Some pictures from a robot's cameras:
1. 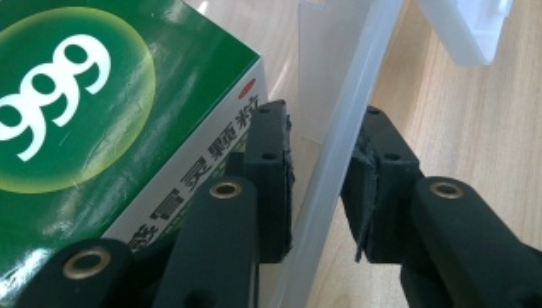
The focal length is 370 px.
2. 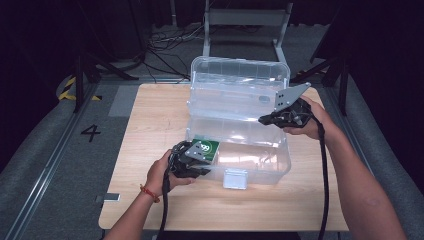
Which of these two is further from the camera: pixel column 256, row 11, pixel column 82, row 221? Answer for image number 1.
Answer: pixel column 256, row 11
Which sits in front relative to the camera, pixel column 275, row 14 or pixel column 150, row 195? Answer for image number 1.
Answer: pixel column 150, row 195
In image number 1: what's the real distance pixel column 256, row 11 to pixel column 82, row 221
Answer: about 0.150 m
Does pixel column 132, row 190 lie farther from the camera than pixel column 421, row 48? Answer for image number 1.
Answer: no
